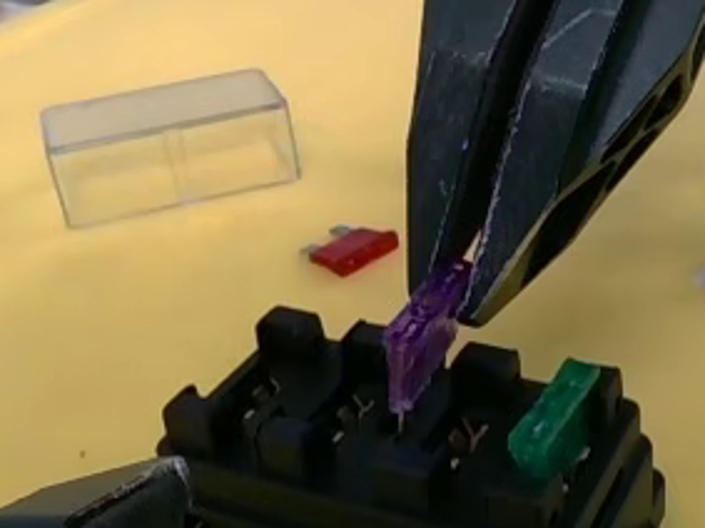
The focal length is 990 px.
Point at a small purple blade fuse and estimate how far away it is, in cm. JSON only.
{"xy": [422, 347], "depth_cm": 13.3}
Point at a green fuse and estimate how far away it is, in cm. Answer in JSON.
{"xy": [551, 419], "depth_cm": 12.4}
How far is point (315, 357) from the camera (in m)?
0.15
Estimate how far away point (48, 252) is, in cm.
26.2
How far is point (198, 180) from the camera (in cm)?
28.3
